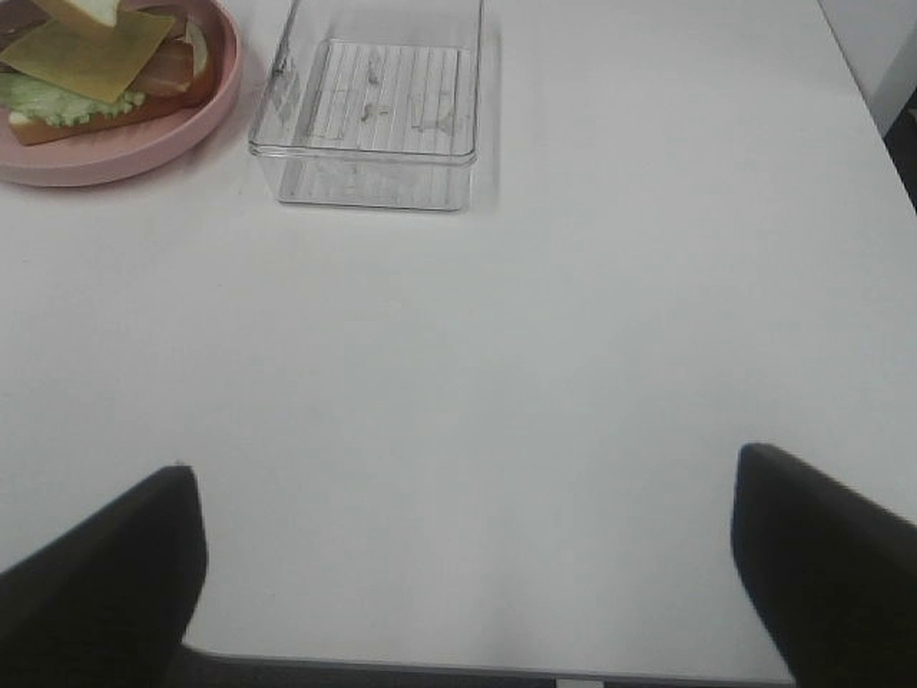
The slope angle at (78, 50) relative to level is 4 degrees.
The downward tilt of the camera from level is 57 degrees.
